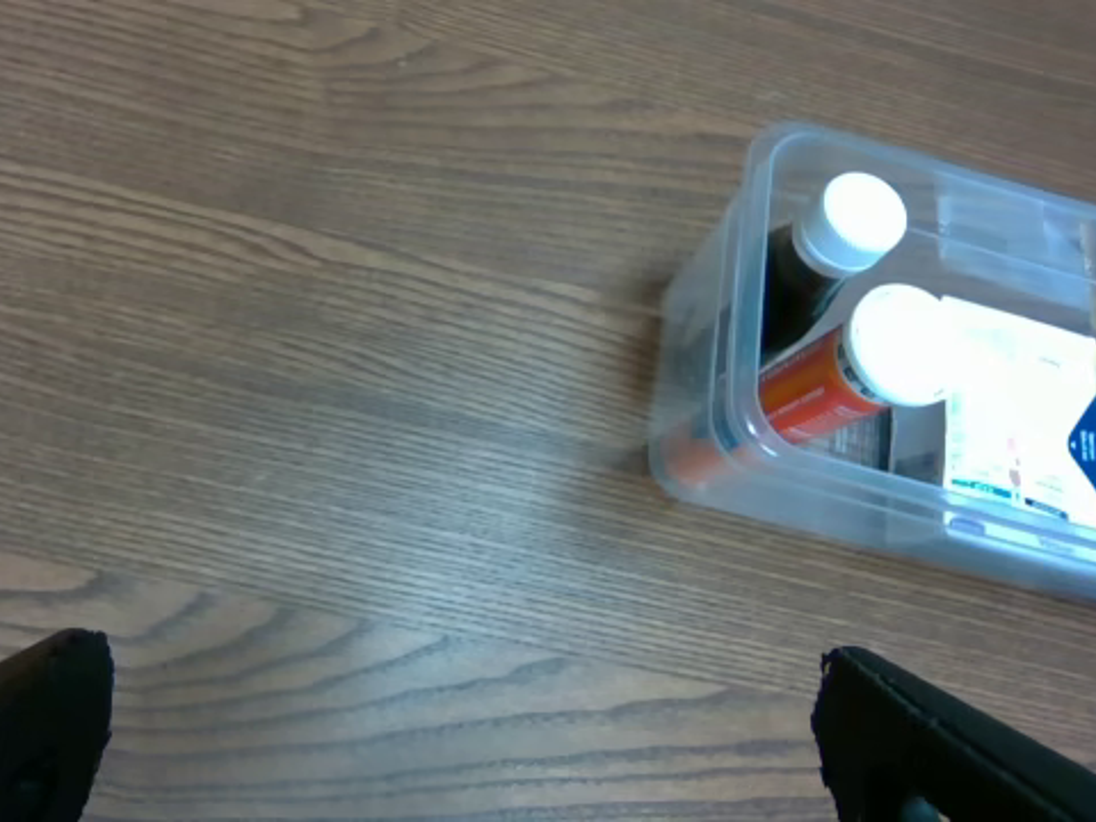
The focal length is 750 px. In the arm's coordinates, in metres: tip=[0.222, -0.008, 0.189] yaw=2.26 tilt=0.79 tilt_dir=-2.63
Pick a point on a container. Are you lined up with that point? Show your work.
Container: pixel (1010, 247)
Going straight down, the gripper lands at: (366, 659)
Error right in the image: about 0.251 m
Error up in the image: about 0.163 m
Image right, in the arm's axes = (cos(yaw), sin(yaw)) = (cos(2.26), sin(2.26)) = (-0.636, 0.772)
Image up, in the arm's axes = (-sin(yaw), cos(yaw)) = (-0.772, -0.636)
Move = error right * image right + error up * image up = 0.251 * (-0.636, 0.772) + 0.163 * (-0.772, -0.636) = (-0.285, 0.090) m
Goal = tip + move = (0.222, -0.008) + (-0.285, 0.090) = (-0.063, 0.082) m
Distance to move = sqrt((-0.285)^2 + 0.090^2) = 0.299 m
Lined up (within 0.02 m)? 0.299 >= 0.02, so no
